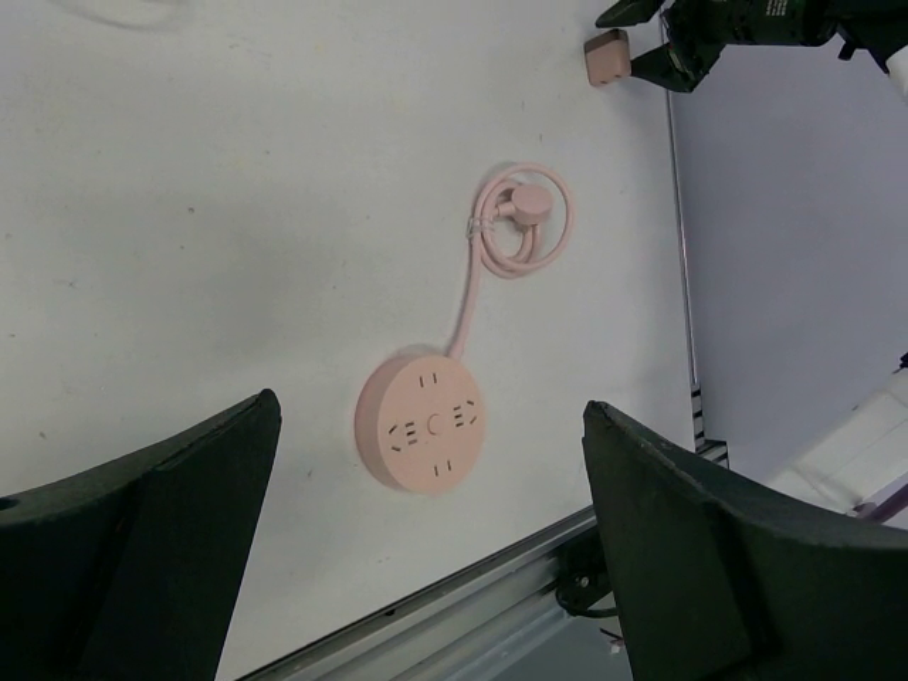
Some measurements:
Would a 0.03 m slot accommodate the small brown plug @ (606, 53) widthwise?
nope
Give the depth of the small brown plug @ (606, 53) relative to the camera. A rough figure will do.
About 58 cm.
